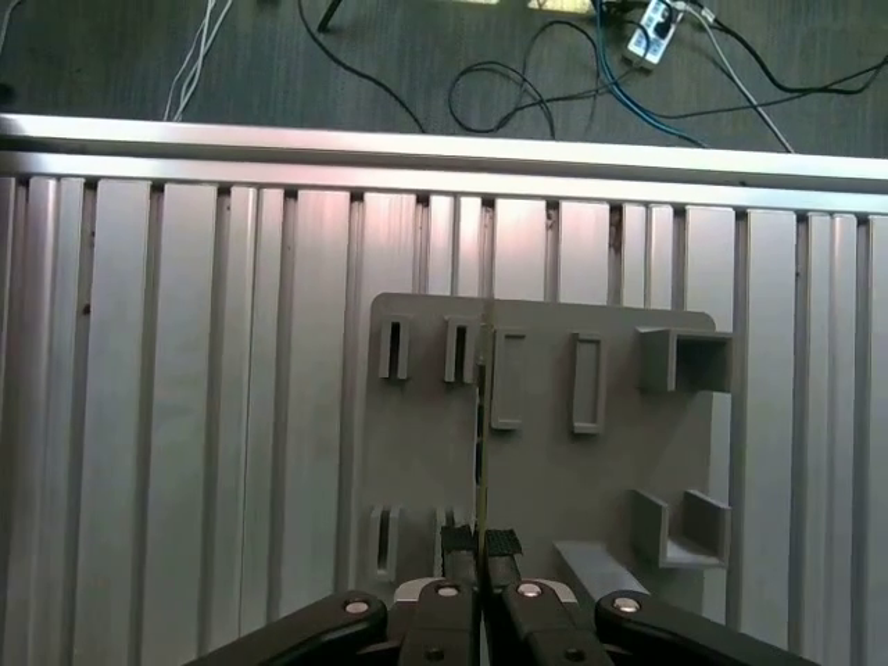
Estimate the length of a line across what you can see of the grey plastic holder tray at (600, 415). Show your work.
Actual size ≈ 20.5 cm
Edges: (364, 443), (708, 446)
Size in pixels = √((708 − 364)² + (446 − 443)²) = 344 px
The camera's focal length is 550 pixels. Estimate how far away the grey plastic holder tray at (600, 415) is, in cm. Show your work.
Distance from the camera = focal length × actual size ÷ size in pixels = 550 × 20.5 ÷ 344 = 32.8 cm
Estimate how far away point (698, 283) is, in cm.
33.8
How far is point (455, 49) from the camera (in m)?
1.182
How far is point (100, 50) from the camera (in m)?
1.157
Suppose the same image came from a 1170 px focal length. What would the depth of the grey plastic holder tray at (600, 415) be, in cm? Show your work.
Distance from the camera = focal length × actual size ÷ size in pixels = 1170 × 20.5 ÷ 344 = 69.7 cm
